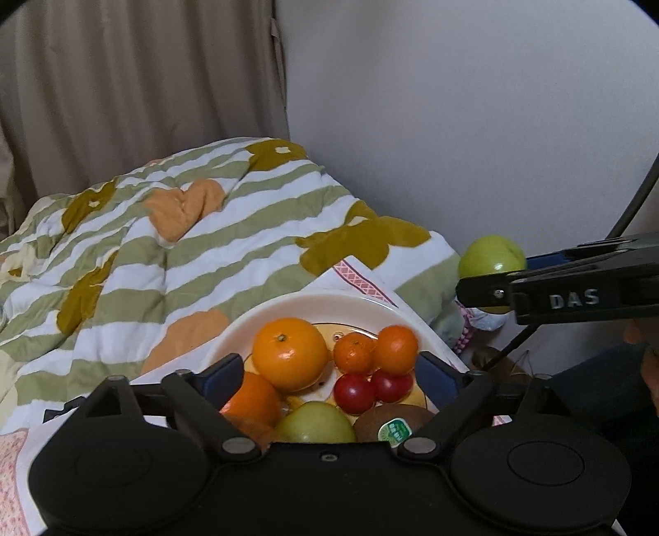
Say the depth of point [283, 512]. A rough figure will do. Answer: Approximately 43 mm.
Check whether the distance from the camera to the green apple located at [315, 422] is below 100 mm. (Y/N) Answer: N
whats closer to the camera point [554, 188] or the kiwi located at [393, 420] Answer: The kiwi located at [393, 420] is the nearer one.
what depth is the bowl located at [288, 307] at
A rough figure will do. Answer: The depth is 270 mm.
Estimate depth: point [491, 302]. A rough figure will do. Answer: It's 148 mm away.
